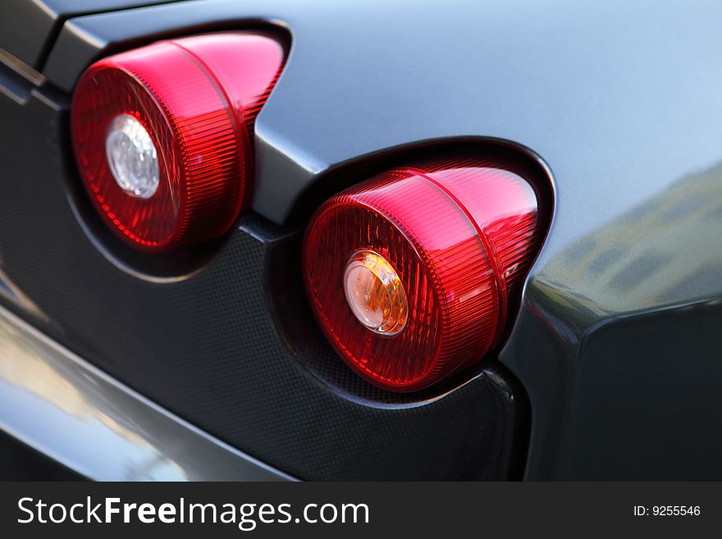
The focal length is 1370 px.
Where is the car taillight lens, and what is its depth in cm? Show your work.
Location: (420, 268)
Opposite edges: (333, 345), (522, 178)
Size in pixels = √((522 - 333)² + (345 - 178)²) = 252 px
Actual size ≈ 17.0 cm
Depth = focal length × actual size / size in pixels = 1370 × 17.0 / 252 = 92.4 cm
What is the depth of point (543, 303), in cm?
89.7
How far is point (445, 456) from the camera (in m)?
0.993
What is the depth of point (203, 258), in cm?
104.5
